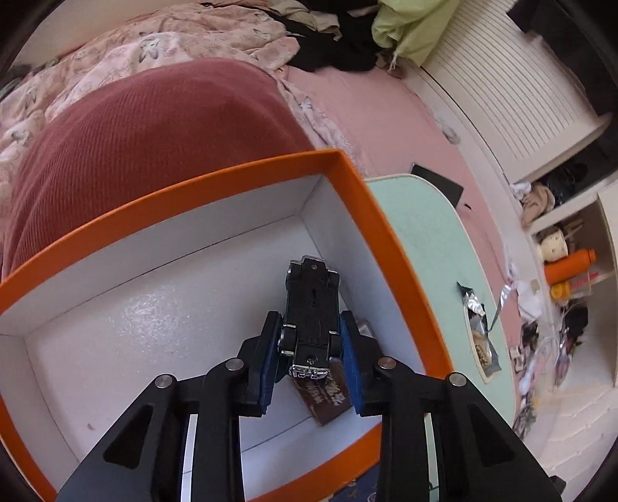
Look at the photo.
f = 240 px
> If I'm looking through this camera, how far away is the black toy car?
Around 118 millimetres.
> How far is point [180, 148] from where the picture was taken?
I'd estimate 115 millimetres.
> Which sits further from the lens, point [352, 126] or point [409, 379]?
That's point [352, 126].
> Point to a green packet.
I can't answer that: there isn't a green packet in the photo.
